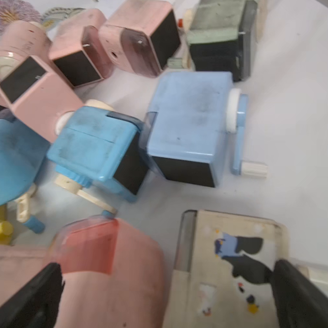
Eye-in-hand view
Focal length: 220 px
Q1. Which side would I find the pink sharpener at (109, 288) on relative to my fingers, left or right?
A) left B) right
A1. A

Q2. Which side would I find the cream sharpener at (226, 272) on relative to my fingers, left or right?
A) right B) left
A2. A

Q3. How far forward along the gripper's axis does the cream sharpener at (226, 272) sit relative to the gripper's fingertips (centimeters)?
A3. 1.8 centimeters

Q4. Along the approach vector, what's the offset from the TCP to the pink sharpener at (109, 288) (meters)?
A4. 0.009 meters

